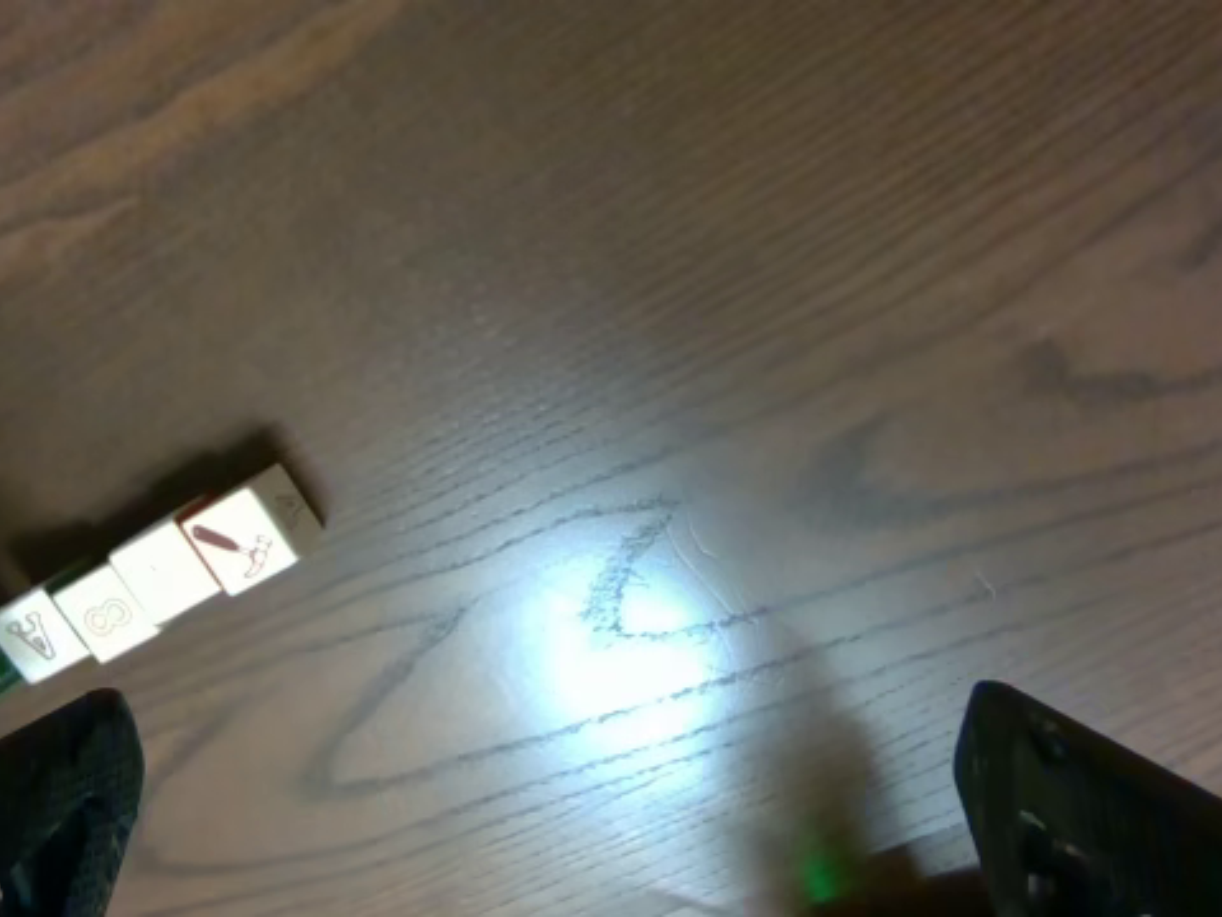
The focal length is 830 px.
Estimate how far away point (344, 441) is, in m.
0.294
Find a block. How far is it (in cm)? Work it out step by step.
Pixel: (253, 533)
Endpoints: (203, 560), (303, 505)
Size in pixels = √((303 − 203)² + (560 − 505)²) = 114 px
Physical size ≈ 3.8 cm
Depth = focal length × physical size ÷ size in pixels = 830 × 3.8 ÷ 114 = 27.7 cm
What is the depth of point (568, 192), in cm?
26.4
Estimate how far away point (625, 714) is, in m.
0.314
